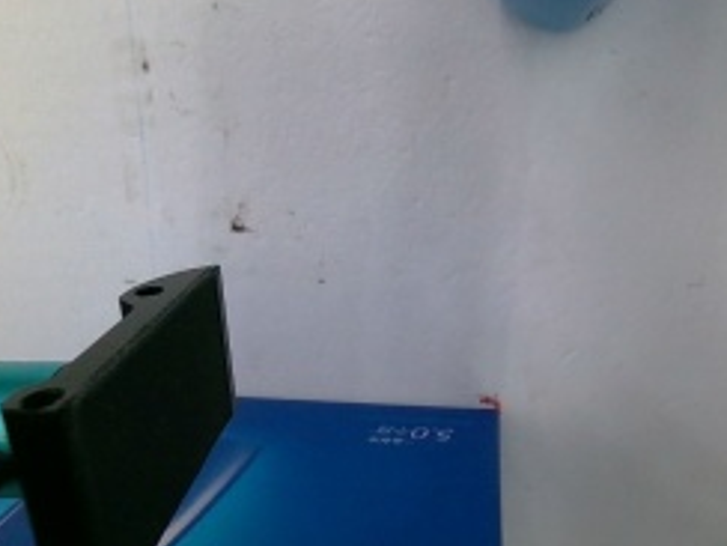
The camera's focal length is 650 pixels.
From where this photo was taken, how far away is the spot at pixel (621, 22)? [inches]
Roughly 9.6 in.
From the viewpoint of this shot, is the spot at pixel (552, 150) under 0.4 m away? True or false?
True
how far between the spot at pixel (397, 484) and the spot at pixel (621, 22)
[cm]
I'd say 19.4 cm.
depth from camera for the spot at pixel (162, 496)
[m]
The camera is 0.086 m from the spot at pixel (162, 496).
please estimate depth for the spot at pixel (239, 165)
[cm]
Roughly 28.5 cm.
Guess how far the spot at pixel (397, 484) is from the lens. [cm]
Estimated at 22.6 cm.
